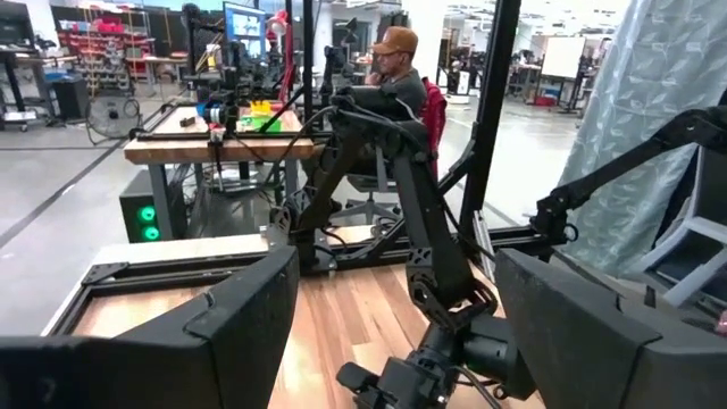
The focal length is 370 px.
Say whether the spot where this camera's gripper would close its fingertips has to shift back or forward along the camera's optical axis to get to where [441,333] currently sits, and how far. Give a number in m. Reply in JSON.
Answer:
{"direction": "forward", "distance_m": 0.342}

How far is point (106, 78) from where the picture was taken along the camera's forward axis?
4.53 meters

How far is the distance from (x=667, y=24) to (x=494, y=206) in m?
1.73

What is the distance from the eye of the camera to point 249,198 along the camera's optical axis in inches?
111.08

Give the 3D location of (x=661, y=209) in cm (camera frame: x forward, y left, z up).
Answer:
(202.7, -164.8, -1.1)

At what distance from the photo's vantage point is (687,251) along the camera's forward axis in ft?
4.41

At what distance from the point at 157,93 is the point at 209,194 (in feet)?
9.37

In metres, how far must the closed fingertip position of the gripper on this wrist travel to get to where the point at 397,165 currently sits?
0.36

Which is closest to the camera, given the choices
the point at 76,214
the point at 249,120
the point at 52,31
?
the point at 249,120

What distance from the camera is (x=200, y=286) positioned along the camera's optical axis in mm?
679

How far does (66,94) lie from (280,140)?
4465 millimetres

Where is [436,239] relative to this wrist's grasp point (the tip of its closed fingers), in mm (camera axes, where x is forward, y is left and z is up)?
(338, -76, -19)

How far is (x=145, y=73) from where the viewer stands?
4.69 meters

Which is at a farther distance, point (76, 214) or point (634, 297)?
point (76, 214)

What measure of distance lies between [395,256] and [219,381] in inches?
29.00

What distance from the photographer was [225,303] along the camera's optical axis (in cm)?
7.0

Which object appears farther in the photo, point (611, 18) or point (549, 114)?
point (549, 114)

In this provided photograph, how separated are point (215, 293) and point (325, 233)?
2.352 ft

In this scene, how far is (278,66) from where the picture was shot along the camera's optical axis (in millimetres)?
2670

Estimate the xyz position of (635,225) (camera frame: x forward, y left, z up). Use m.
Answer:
(2.136, -1.582, -0.105)

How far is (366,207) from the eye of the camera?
260.7 cm

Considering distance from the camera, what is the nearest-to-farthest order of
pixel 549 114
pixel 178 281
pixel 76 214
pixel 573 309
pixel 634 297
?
1. pixel 573 309
2. pixel 178 281
3. pixel 634 297
4. pixel 76 214
5. pixel 549 114

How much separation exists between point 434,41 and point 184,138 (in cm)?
373.1

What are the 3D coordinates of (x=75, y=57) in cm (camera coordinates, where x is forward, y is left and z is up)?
(441.4, 352.4, 182.3)

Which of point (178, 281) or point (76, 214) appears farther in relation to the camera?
point (76, 214)

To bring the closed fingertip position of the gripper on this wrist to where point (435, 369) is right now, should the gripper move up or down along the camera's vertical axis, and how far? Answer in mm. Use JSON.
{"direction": "down", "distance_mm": 172}

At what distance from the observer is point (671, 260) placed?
1387mm
